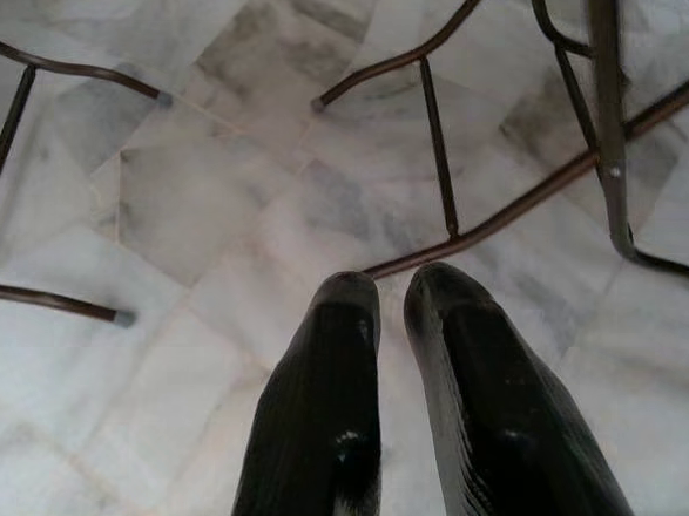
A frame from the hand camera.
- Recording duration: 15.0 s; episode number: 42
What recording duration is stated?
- The stated recording duration is 15.0 s.
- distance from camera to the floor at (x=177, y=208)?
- Measured from the camera, the floor at (x=177, y=208) is 34.4 inches away.
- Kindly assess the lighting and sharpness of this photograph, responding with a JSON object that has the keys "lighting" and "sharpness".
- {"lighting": "soft and somewhat dim, with small bright reflections on the gripper fingers", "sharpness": "slightly soft"}
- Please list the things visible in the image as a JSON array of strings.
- ["two dark gripper fingers", "marble-patterned tiled floor", "brown metal tubular furniture legs", "grey end caps on some of the legs"]
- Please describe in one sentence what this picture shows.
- The picture shows two dark gripper fingers pointing over a pale, marble-patterned tiled floor, with brown metal tubular legs of furniture standing on it.
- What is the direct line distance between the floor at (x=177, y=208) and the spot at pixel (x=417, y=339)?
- From the floor at (x=177, y=208) to the spot at pixel (x=417, y=339) it is 33.4 inches.
